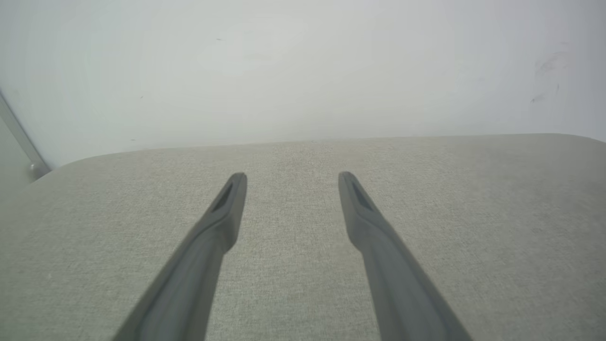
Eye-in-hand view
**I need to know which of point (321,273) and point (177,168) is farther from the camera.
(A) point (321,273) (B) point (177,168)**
(B) point (177,168)

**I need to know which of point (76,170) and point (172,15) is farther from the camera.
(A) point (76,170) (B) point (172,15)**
(B) point (172,15)

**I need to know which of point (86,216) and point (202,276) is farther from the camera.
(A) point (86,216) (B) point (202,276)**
(A) point (86,216)

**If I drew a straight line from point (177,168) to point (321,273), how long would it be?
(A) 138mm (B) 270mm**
(B) 270mm

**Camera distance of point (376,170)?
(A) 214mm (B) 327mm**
(B) 327mm

